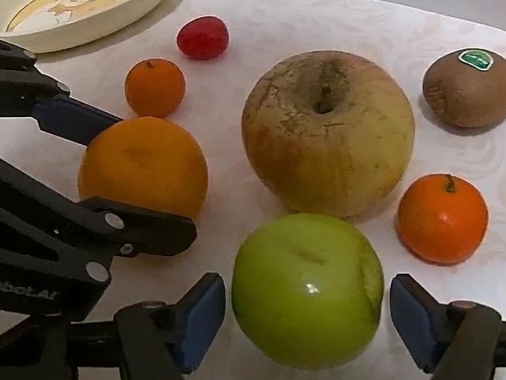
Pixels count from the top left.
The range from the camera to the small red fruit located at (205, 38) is 0.289 m.
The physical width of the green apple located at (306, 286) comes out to 0.043 m.
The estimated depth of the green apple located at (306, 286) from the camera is 0.118 m.
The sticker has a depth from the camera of 0.233 m.
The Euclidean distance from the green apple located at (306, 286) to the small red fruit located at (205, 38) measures 0.219 m.
